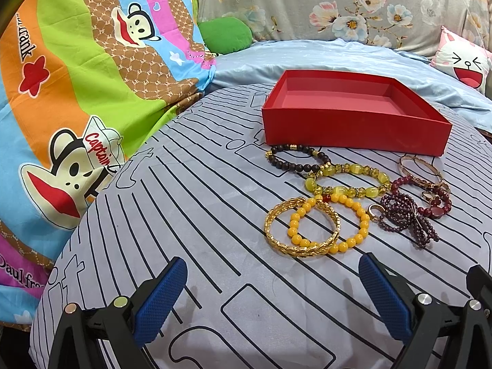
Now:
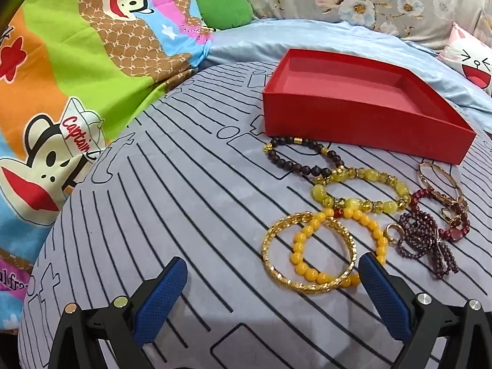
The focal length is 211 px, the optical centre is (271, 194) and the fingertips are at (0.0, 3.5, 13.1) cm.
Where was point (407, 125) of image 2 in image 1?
[390, 126]
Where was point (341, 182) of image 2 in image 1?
[329, 176]
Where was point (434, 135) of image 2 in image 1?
[415, 132]
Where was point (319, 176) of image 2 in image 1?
[310, 171]
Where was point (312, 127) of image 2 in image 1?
[306, 135]
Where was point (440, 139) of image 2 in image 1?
[421, 134]
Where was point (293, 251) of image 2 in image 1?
[289, 227]
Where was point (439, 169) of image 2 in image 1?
[421, 161]
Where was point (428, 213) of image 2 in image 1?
[409, 195]
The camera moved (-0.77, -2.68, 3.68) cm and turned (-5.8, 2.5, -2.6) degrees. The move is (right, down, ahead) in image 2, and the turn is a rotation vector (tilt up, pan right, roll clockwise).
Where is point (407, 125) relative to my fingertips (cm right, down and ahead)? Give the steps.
Match in image 1: (390, 126)
Lens distortion: too large to triangulate
Depth by eye ≈ 16.5 cm
Right of the camera ≈ 13.2 cm
Down from the camera ≈ -6.7 cm
Offset = (right, down, depth) - fingertips = (13.2, -6.7, 16.5) - (0.0, 3.5, 13.1) = (13.2, -10.2, 3.4) cm
Would the fingertips close on that exact spot? no
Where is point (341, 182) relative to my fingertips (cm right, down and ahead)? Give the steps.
Match in image 1: (329, 176)
Lens distortion: small
Without the rotation = (329, 176) rotated by (5.8, -2.5, 2.6) degrees = (321, 157)
Shift in y = 157 - 182 = -25 px
Pixels from centre = 157 - 194 = -37 px
Depth = (focal length · move down - pixels from centre · move ahead) / shift = (211 · (-2.68) - (-37) · 3.68) / (-25) = (-565.48 - (-136.16)) / (-25) = -429.32 / (-25) = 17.2 cm
Right of the camera ≈ 6.0 cm
Down from the camera ≈ -1.0 cm
Offset = (right, down, depth) - fingertips = (6.0, -1.0, 17.2) - (0.0, 3.5, 13.1) = (6.0, -4.5, 4.1) cm
Would the fingertips close on that exact spot? no
